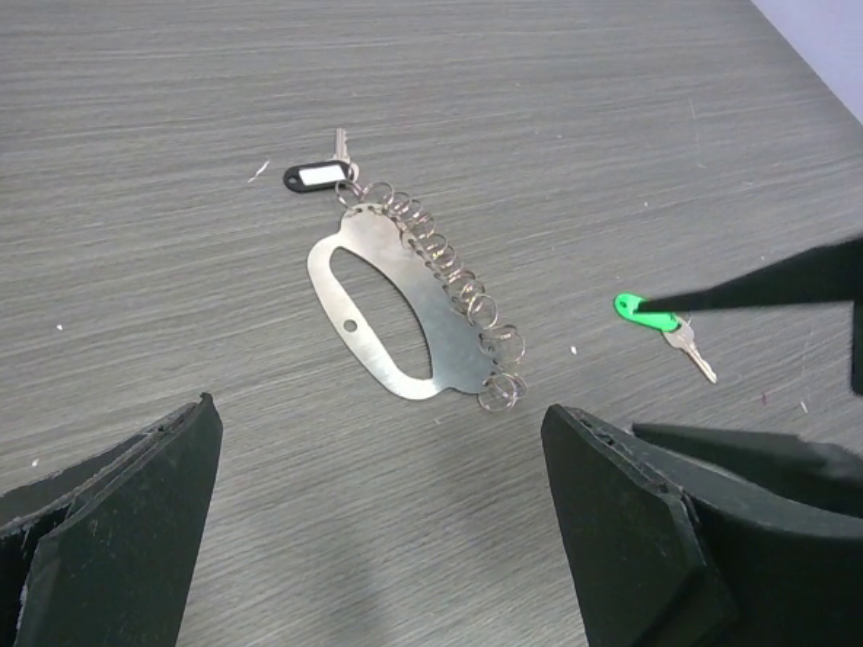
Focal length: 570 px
[request] In this picture, how far from the camera is the key at (680,338)?
[reply] 40.9 cm.
[request] how far is the key at (680,338) off the gripper centerline, left or right?
[reply] Right 20.8 cm.
